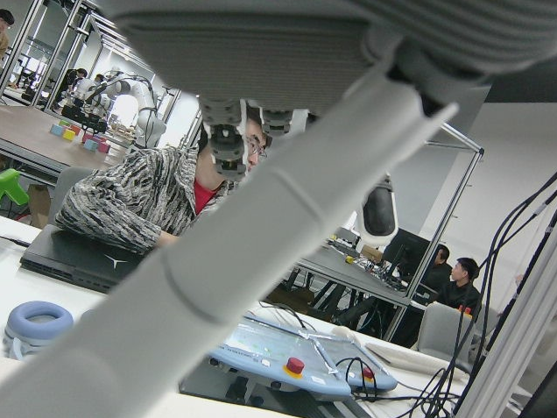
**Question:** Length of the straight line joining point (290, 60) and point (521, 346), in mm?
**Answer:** 648mm.

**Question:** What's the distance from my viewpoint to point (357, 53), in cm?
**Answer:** 8.6cm.

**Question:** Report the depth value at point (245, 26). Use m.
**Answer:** 0.081m.

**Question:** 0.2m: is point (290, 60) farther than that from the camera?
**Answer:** No.

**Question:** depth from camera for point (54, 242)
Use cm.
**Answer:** 90.2cm.

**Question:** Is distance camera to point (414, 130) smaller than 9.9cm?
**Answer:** Yes.

